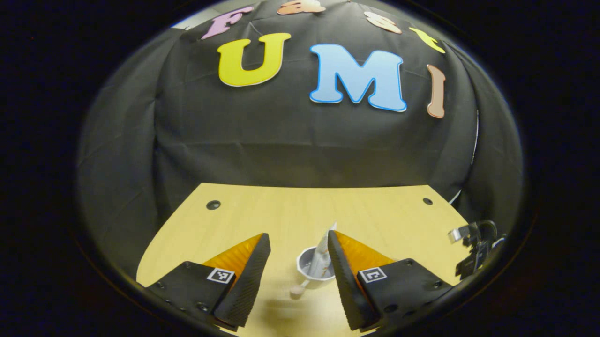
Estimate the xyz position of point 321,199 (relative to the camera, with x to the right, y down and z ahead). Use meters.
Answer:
(0.078, 0.121, 0.524)

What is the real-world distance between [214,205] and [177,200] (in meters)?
0.538

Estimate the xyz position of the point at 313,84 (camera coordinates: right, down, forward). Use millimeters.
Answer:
(46, -343, 441)

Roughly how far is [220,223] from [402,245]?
0.541 metres

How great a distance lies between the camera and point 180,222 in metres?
0.331

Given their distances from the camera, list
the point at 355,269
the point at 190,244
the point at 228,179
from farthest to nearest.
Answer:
the point at 228,179 > the point at 190,244 > the point at 355,269

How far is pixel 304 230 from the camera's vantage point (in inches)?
15.03

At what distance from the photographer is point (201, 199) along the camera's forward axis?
18.27 inches

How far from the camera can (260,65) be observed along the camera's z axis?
0.409 metres

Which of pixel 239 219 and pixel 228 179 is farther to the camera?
pixel 228 179

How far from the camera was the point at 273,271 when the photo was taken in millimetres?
250

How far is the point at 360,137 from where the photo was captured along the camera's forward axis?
1.705ft

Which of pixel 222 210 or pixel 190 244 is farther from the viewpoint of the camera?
pixel 222 210

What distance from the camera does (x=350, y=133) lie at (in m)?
0.517

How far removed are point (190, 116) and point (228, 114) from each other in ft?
0.743

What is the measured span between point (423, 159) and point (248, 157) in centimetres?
81.5

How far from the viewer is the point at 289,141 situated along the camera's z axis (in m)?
0.550

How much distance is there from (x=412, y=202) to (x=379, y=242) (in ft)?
1.000

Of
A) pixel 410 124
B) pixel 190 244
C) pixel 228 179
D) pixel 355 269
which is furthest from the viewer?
pixel 228 179

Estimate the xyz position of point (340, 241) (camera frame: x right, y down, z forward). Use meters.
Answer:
(0.037, 0.074, 0.117)

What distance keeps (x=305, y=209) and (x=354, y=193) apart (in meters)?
0.225

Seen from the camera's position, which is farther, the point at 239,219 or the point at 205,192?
the point at 205,192

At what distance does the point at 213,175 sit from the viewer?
64.4 cm
